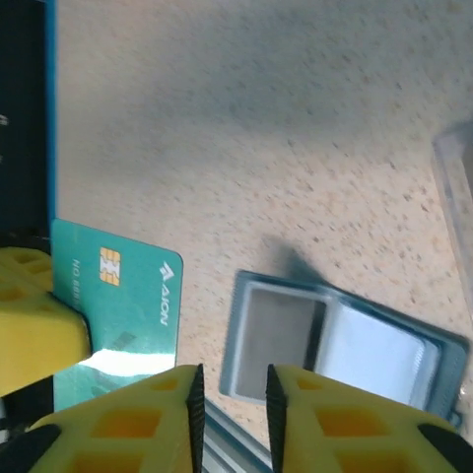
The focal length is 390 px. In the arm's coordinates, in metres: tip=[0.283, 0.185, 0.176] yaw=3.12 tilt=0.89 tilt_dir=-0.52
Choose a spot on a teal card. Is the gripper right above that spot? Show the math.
Teal card: pixel (122, 281)
Spot straight below the gripper: (467, 285)
Offset right in the image ~ -0.041 m
Offset up in the image ~ 0.021 m
Image right, in the arm's axes = (cos(yaw), sin(yaw)) = (cos(3.12), sin(3.12)) = (-1.000, 0.022)
Image up, in the arm's axes = (-sin(yaw), cos(yaw)) = (-0.022, -1.000)
Move = offset right * image right + offset up * image up = -0.041 * (-1.000, 0.022) + 0.021 * (-0.022, -1.000) = (0.041, -0.022) m
New position = tip + move = (0.283, 0.185) + (0.041, -0.022) = (0.324, 0.163) m
Length of the move = sqrt(0.041**2 + (-0.022)**2) = 0.047 m
Lined up (within 0.02 m)? 0.047 >= 0.02, so no
